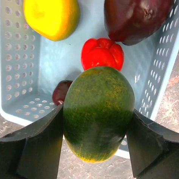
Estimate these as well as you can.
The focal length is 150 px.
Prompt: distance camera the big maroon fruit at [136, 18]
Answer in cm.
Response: About 15.4 cm.

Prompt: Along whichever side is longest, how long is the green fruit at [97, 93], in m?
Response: About 0.079 m.

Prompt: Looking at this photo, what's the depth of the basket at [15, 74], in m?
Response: About 0.223 m.

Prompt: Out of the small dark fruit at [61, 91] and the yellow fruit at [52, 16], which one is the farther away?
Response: The small dark fruit.

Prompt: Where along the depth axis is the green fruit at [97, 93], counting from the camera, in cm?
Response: About 9.9 cm.

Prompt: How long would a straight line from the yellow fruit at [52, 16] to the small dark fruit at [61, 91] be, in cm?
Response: About 10.3 cm.

